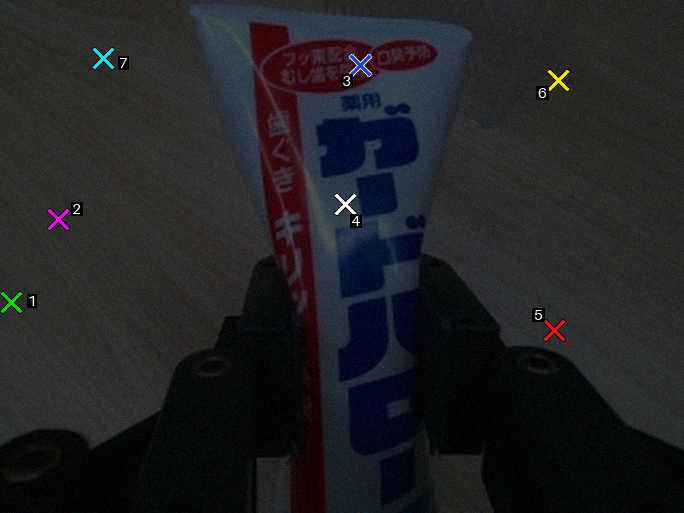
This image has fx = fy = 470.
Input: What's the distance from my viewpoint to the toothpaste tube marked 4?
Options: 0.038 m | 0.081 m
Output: 0.081 m
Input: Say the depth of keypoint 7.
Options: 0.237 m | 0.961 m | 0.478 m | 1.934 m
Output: 0.237 m
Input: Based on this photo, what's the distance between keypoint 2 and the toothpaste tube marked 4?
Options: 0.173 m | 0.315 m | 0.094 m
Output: 0.173 m
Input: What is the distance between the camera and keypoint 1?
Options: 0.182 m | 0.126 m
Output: 0.182 m
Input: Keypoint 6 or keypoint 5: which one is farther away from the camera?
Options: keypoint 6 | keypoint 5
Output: keypoint 6
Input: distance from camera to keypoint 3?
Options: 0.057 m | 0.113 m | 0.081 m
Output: 0.081 m
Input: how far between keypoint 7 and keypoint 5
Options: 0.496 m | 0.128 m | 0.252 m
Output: 0.252 m
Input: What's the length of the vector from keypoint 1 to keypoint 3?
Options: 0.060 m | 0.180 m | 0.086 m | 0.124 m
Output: 0.180 m
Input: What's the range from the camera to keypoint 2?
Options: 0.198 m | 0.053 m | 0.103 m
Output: 0.198 m
